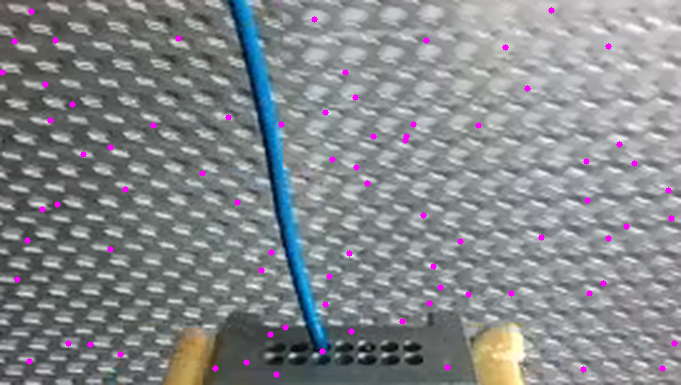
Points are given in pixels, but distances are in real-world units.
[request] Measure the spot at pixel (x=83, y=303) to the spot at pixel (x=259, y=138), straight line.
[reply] Straight line: 159 mm.
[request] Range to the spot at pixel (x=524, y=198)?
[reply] It's about 444 mm away.
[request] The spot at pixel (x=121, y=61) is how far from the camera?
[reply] It's 409 mm away.
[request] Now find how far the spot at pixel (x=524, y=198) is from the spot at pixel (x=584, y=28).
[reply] It's about 100 mm.
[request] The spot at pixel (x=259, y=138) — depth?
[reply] The depth is 427 mm.
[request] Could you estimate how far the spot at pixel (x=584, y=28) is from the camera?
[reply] Looks like 405 mm.
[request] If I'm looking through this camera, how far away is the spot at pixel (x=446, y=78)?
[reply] Its depth is about 415 mm.
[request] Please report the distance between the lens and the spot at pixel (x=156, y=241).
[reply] Somewhere near 453 mm.
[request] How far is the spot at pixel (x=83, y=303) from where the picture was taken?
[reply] Maybe 470 mm.
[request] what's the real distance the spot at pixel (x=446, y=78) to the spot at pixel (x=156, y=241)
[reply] About 195 mm apart.
